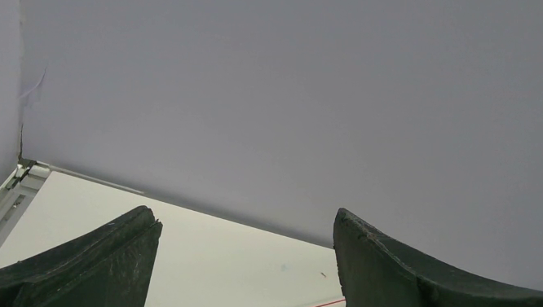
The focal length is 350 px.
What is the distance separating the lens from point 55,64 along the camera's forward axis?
50.2 centimetres

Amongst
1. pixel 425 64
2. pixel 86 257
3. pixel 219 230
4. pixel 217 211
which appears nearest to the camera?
pixel 86 257

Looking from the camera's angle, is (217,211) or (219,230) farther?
(217,211)

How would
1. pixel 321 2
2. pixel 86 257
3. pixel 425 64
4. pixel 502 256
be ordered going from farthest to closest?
pixel 502 256
pixel 425 64
pixel 321 2
pixel 86 257

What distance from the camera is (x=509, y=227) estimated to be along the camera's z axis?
0.693m

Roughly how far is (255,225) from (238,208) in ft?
0.188

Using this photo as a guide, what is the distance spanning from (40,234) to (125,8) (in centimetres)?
34.2

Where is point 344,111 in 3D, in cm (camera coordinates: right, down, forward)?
(10.8, -6.3, 54.1)

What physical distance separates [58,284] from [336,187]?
582 mm

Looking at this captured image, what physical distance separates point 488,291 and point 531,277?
0.940 m

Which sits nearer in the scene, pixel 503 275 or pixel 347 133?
pixel 347 133

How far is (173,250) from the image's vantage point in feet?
1.821

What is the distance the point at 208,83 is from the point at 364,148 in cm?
26.7

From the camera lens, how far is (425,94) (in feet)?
1.721

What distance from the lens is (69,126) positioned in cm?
56.2

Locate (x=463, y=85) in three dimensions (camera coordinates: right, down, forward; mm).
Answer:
(271, -95, 517)

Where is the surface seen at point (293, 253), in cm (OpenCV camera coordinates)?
(3.9, 18.6, 64.8)

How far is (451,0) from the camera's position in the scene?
1.476 feet

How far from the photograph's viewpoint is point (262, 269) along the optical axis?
1.951 ft

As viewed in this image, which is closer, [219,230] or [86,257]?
[86,257]

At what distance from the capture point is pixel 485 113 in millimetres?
545

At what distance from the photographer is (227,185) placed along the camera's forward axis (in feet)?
2.069

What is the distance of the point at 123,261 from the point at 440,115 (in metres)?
0.538
